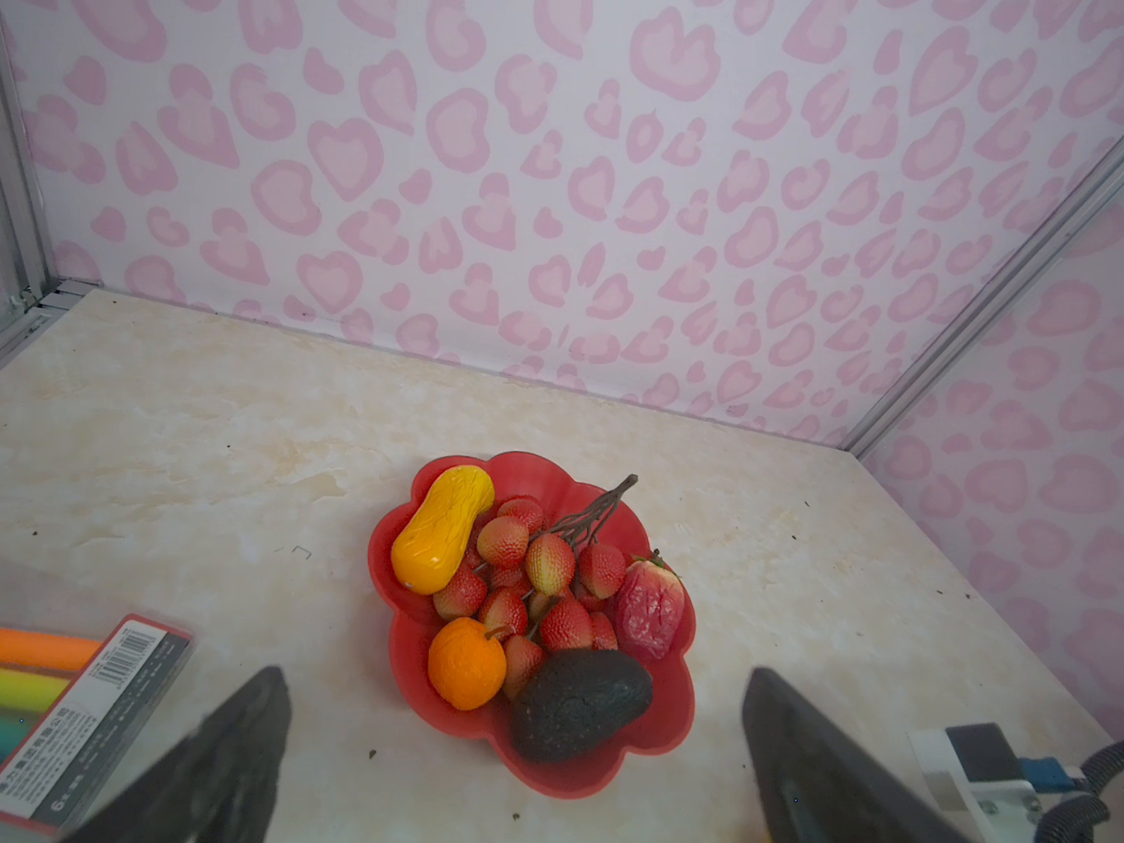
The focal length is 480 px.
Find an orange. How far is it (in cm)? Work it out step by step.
Position in the image: (465, 663)
Edge pixels: (439, 634), (496, 692)
Span in the image = √((496 − 439)² + (692 − 634)²) = 81 px
Physical span ≈ 4.8 cm
Distance = focal length × physical span ÷ span in the image = 480 × 4.8 ÷ 81 = 28.4 cm
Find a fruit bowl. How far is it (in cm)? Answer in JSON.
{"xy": [522, 472], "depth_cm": 44.6}
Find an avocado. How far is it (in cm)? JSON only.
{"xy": [588, 693], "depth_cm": 28.3}
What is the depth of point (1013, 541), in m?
0.659
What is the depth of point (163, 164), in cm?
47.9
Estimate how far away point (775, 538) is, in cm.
57.4
